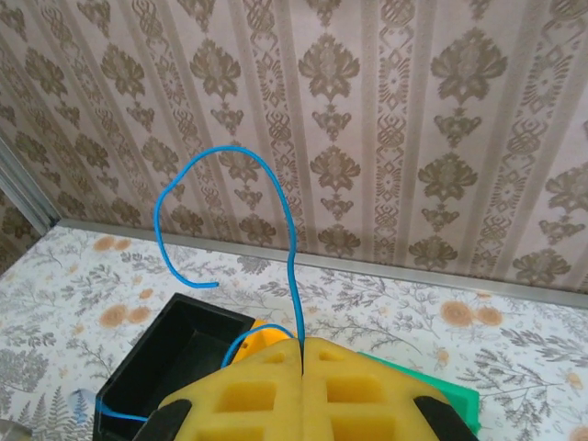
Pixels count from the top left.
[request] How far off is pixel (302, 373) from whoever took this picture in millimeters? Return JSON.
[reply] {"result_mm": 72}
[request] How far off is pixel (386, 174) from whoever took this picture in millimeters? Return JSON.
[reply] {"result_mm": 463}
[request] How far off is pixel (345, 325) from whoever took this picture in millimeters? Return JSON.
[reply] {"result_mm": 487}
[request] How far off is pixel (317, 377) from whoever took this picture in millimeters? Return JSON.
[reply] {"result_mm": 71}
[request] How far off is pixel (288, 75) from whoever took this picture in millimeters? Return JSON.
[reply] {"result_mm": 413}
